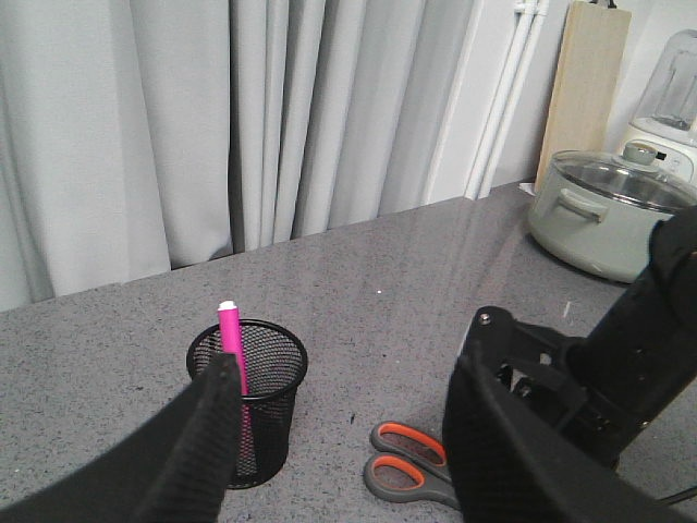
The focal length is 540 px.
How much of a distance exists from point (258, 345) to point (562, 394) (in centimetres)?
23.0

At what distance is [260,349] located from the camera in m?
0.433

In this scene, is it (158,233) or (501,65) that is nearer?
(158,233)

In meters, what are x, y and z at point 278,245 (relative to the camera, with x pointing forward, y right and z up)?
(0.748, -0.099, -0.008)

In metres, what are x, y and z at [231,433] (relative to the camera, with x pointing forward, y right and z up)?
(0.098, -0.021, -0.035)

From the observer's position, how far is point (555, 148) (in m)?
1.163

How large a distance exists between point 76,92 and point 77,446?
0.298 meters

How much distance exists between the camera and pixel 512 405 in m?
0.092

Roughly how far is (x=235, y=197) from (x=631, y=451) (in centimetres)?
52.9

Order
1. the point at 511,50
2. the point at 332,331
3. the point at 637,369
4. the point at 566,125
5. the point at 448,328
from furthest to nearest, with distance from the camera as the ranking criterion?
the point at 566,125 > the point at 511,50 > the point at 448,328 > the point at 332,331 > the point at 637,369

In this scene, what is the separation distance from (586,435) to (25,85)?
504 millimetres

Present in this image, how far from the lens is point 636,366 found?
0.298 m

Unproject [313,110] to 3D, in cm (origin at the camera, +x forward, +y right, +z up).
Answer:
(73.5, -4.9, 17.7)

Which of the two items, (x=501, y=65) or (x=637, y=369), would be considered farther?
(x=501, y=65)

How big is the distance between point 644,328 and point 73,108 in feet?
1.569

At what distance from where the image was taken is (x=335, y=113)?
0.733 m

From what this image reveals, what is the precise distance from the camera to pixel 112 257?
578mm

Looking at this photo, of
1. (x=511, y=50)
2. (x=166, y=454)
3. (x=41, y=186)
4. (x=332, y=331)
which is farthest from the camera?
(x=511, y=50)

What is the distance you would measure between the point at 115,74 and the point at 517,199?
2.691 ft

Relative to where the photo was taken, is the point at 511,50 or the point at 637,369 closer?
the point at 637,369

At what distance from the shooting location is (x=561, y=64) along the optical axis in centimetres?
108.0

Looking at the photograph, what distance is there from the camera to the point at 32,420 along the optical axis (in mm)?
431

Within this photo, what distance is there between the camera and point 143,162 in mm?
554
